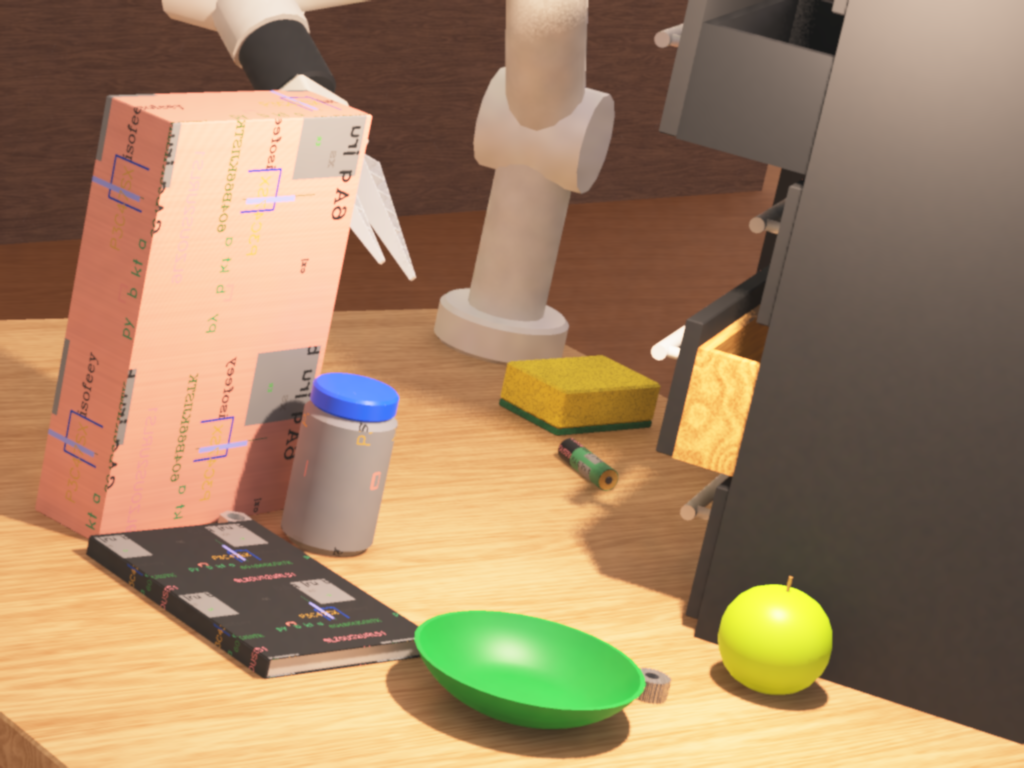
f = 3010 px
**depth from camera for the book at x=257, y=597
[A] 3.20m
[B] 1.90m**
B

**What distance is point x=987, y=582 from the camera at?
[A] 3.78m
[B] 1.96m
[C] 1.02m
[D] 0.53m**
B

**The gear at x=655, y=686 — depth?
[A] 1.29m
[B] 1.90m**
B

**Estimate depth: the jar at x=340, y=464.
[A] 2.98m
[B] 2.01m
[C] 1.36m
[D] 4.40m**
B

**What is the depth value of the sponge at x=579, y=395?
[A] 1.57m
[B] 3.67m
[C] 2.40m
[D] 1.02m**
C

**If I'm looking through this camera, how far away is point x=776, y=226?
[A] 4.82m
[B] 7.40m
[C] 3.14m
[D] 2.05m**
D

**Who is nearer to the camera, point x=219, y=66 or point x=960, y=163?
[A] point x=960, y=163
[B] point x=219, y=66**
A

